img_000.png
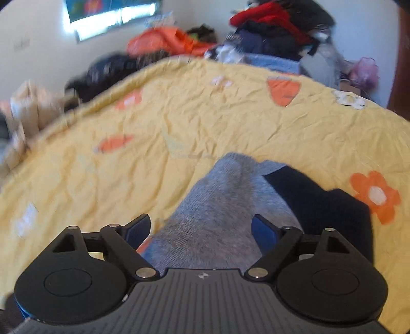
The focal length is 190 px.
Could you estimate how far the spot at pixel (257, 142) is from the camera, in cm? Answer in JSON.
{"value_cm": 28.7}

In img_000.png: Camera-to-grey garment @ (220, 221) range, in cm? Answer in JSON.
{"value_cm": 15.0}

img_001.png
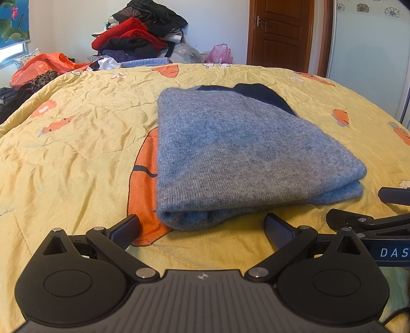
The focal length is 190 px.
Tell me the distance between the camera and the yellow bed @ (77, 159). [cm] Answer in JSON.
{"value_cm": 20.3}

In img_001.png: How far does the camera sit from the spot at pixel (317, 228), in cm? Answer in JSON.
{"value_cm": 13.4}

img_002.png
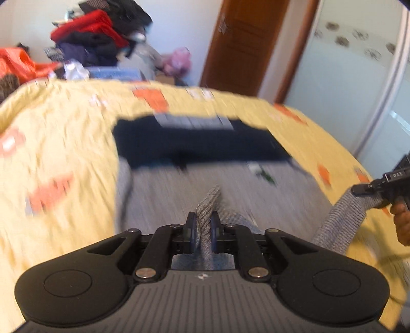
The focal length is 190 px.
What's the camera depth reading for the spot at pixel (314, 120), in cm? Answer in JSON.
{"value_cm": 117.9}

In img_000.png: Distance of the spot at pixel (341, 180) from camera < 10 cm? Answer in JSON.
{"value": false}

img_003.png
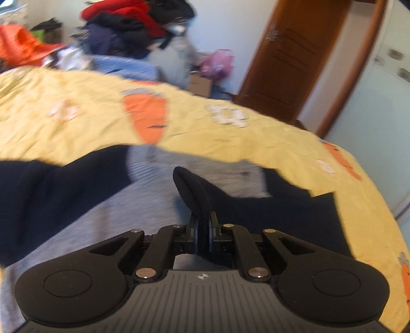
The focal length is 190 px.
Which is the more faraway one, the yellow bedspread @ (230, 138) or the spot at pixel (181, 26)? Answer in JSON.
{"value": "spot at pixel (181, 26)"}

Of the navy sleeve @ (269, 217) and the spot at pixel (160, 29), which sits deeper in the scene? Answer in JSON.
{"value": "spot at pixel (160, 29)"}

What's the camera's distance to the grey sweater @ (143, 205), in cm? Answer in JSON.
{"value_cm": 20.0}

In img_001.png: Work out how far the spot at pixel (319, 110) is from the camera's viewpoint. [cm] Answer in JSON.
{"value_cm": 33.4}

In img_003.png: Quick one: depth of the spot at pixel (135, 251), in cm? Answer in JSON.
{"value_cm": 7.8}

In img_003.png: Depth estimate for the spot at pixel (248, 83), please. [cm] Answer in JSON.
{"value_cm": 195.2}

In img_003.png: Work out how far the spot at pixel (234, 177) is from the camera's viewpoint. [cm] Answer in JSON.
{"value_cm": 28.1}

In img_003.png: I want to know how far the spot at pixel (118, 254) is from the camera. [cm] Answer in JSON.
{"value_cm": 6.7}

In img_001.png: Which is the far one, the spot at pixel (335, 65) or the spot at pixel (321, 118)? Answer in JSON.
{"value": "spot at pixel (335, 65)"}

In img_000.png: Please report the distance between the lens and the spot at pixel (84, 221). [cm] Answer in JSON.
{"value_cm": 21.6}

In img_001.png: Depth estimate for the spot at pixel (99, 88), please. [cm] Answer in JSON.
{"value_cm": 43.5}

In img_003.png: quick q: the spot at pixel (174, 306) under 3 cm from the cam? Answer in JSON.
{"value": false}

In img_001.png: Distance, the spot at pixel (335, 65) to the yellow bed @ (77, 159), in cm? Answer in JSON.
{"value_cm": 159.7}

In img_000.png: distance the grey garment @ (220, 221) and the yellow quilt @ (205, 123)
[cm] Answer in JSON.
{"value_cm": 22.7}

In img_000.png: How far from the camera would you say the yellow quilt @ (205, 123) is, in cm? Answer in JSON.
{"value_cm": 33.9}

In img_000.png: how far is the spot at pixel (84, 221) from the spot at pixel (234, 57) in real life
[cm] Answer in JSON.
{"value_cm": 72.5}

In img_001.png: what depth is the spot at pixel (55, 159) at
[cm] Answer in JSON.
{"value_cm": 19.9}

